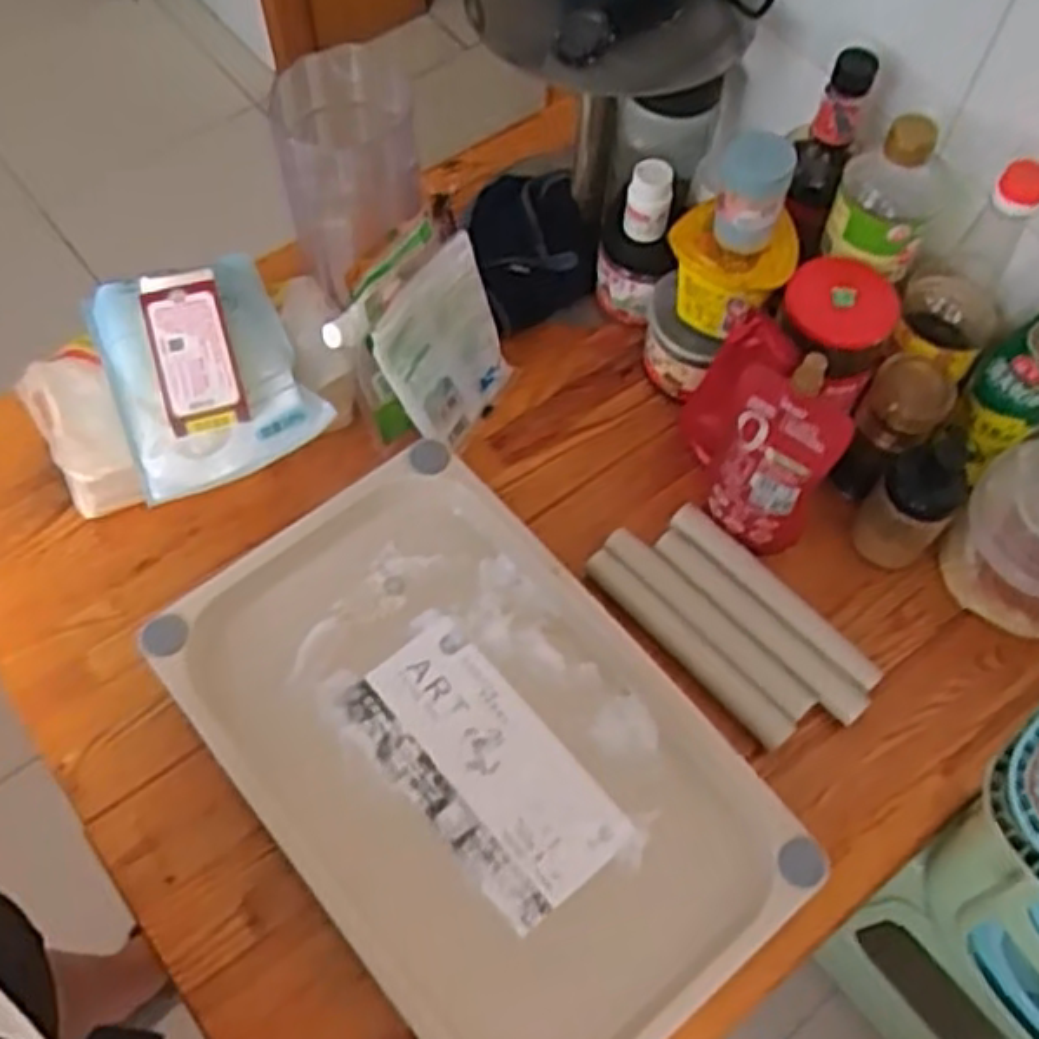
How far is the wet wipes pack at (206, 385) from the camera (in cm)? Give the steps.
Edges: (173, 274), (242, 478)
Actual span ≈ 16.8 cm
Span in the image = sqrt((242 - 173)^2 + (478 - 274)^2) = 215 px
Focal length ≈ 1080 px
Distance = focal length * actual span / span in the image = 1080 * 16.8 / 215 = 84.4 cm
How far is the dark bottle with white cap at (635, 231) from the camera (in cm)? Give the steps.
Edges: (651, 157), (627, 323)
Actual span ≈ 14.7 cm
Span in the image = sqrt((651 - 627)^2 + (323 - 157)^2) = 168 px
Distance = focal length * actual span / span in the image = 1080 * 14.7 / 168 = 94.5 cm
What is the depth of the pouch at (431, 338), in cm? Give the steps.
Edges: (463, 231), (451, 445)
Actual span ≈ 17.7 cm
Span in the image = sqrt((463 - 451)^2 + (445 - 231)^2) = 214 px
Distance = focal length * actual span / span in the image = 1080 * 17.7 / 214 = 89.3 cm
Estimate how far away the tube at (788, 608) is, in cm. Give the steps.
Edges: (677, 511), (878, 683)
Actual span ≈ 21.1 cm
Span in the image = sqrt((878 - 677)^2 + (683 - 511)^2) = 265 px
Distance = focal length * actual span / span in the image = 1080 * 21.1 / 265 = 86.0 cm
